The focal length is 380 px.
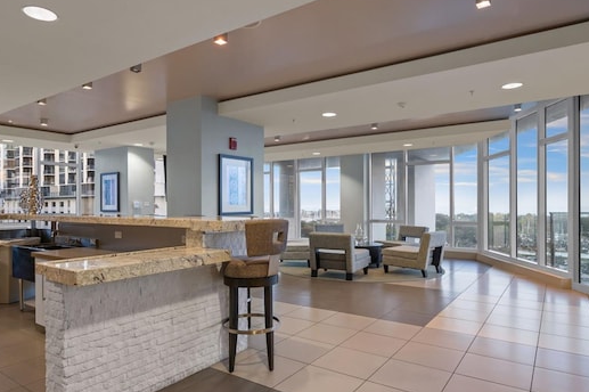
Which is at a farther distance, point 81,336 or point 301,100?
point 301,100

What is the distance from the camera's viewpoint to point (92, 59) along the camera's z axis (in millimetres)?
3318

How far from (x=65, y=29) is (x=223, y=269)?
207 cm

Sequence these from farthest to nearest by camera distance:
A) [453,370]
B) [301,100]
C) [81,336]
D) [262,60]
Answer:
[301,100]
[262,60]
[453,370]
[81,336]

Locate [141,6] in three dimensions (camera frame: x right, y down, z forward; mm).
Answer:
(-966, -1196, 2432)

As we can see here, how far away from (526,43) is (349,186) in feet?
25.7

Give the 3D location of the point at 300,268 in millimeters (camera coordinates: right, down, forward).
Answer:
(111, 1491, 7848)

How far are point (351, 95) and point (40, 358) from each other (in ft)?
13.4

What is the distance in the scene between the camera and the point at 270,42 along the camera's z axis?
141 inches

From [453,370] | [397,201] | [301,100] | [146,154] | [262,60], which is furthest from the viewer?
[397,201]

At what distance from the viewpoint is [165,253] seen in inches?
102

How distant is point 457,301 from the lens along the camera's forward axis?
512 centimetres

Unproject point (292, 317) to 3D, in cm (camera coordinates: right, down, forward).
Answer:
(-3, 138, 433)

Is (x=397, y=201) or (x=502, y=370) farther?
(x=397, y=201)

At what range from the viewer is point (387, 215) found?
11.0 metres

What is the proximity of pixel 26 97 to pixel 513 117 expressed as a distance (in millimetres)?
7755

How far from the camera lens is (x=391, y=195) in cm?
1096

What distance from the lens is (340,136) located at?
8.73m

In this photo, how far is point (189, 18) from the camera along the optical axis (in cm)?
263

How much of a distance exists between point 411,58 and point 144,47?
8.48 feet

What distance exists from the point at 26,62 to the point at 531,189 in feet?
25.4

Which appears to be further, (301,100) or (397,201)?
(397,201)

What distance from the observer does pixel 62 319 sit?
2067mm
